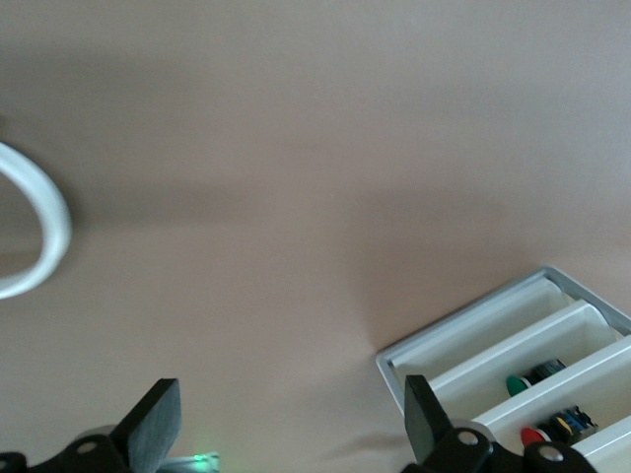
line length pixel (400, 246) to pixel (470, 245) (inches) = 3.9
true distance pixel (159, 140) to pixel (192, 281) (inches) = 6.2
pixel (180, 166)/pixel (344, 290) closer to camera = pixel (180, 166)
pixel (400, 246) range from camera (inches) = 18.3
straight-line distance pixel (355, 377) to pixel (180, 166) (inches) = 15.3
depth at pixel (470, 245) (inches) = 19.2
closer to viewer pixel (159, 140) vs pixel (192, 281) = pixel (159, 140)
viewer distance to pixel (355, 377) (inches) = 22.3
